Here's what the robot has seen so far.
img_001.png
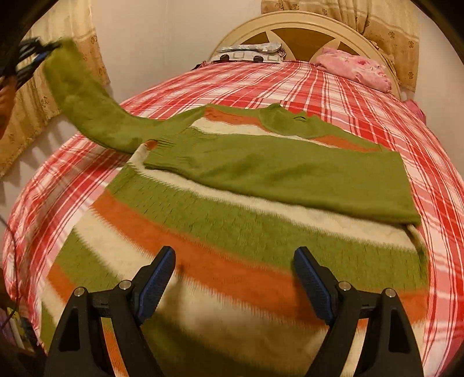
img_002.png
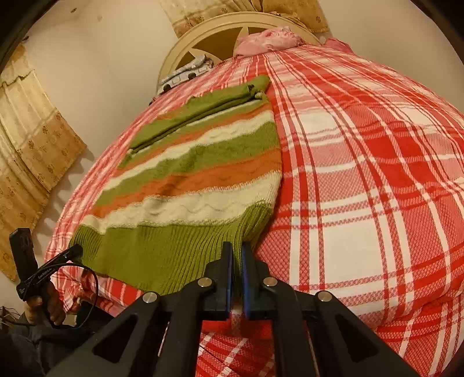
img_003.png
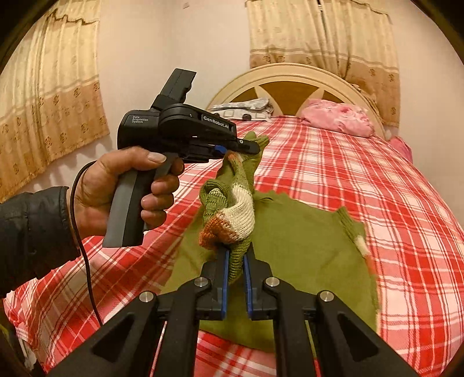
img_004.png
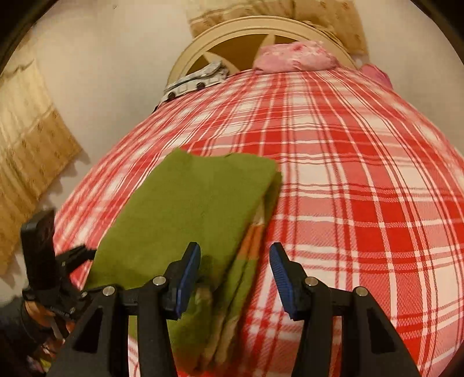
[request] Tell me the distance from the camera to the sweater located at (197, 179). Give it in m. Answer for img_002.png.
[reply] ~0.212 m
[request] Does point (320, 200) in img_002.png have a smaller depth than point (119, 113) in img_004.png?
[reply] yes
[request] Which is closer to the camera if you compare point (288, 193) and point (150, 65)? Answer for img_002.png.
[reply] point (288, 193)
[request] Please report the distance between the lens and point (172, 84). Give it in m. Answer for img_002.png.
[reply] ~1.346 m
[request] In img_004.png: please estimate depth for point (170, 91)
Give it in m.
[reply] ~1.230 m
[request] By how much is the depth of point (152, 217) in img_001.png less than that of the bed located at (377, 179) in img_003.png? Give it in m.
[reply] 0.244 m
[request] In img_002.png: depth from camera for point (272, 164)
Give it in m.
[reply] ~0.178 m
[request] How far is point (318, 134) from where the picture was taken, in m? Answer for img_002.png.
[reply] ~0.183 m
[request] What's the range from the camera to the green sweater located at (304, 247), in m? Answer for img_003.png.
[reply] ~0.236 m
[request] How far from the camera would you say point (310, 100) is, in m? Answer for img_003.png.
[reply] ~1.279 m
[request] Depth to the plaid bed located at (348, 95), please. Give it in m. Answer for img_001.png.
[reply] ~0.453 m
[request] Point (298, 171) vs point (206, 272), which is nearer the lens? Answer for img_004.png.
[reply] point (206, 272)
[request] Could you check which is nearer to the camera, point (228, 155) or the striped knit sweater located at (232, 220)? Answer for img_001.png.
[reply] the striped knit sweater located at (232, 220)
